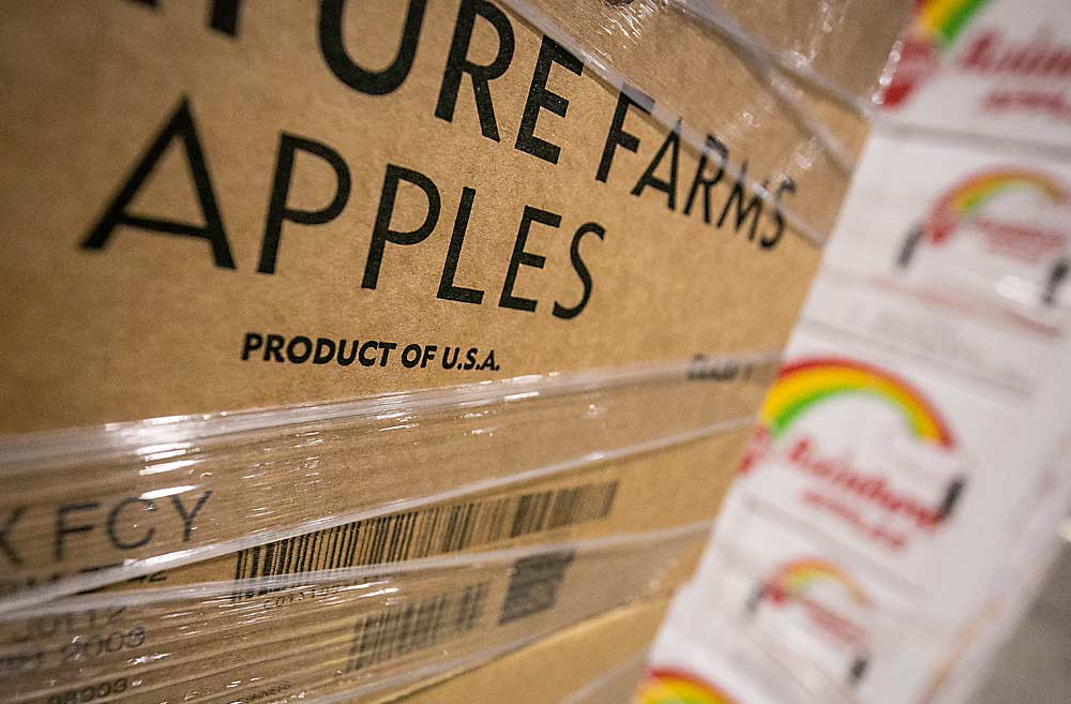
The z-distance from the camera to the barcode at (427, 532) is 9 inches.
